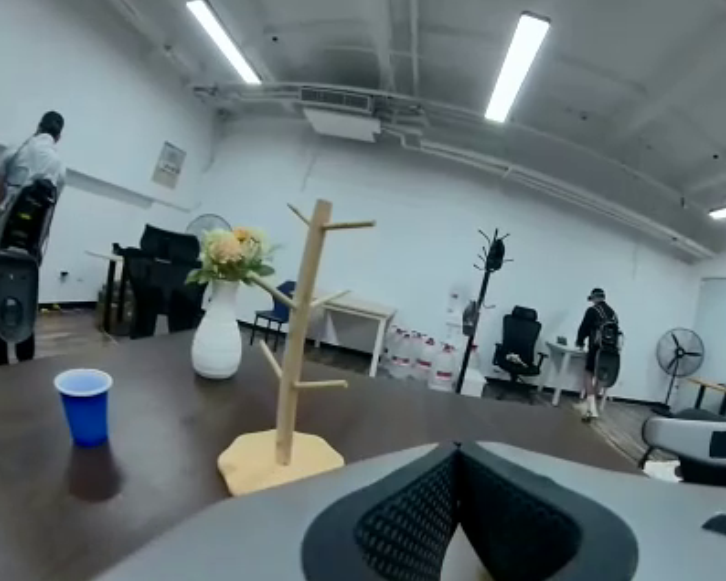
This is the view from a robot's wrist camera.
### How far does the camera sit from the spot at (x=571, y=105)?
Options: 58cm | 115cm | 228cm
228cm

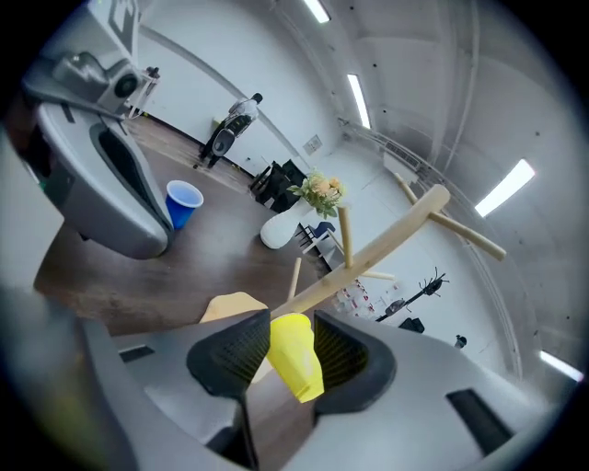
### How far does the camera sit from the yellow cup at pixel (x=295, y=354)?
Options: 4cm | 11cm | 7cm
11cm

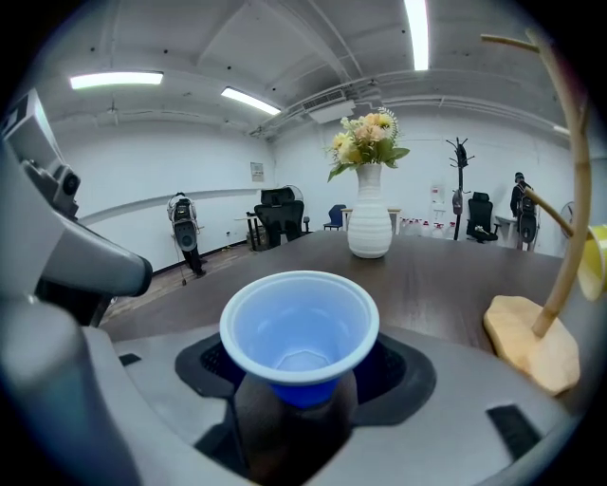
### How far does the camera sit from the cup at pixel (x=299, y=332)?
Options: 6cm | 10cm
10cm

